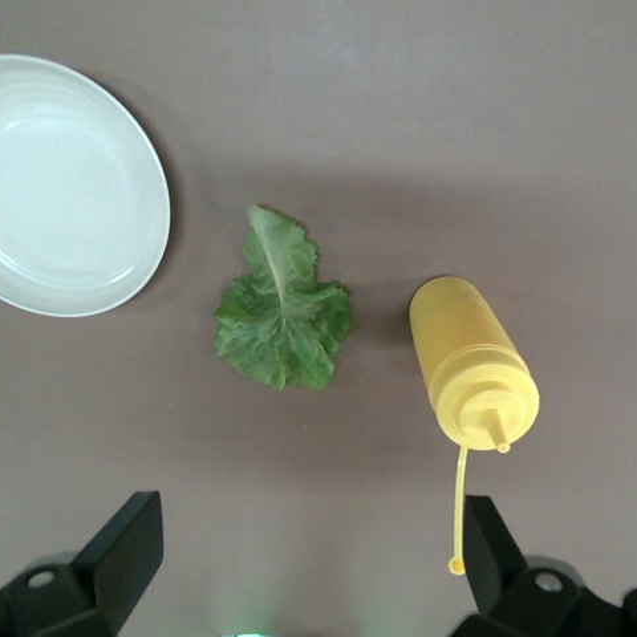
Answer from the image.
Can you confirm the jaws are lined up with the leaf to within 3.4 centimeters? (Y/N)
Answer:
N
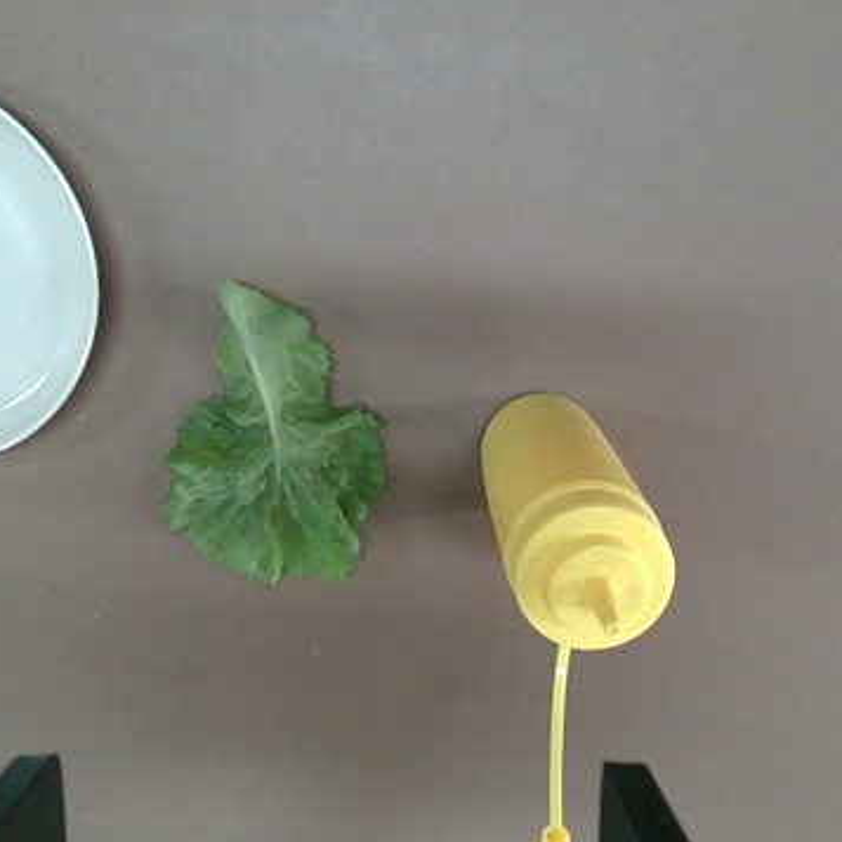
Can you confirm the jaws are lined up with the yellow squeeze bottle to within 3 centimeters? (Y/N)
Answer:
N
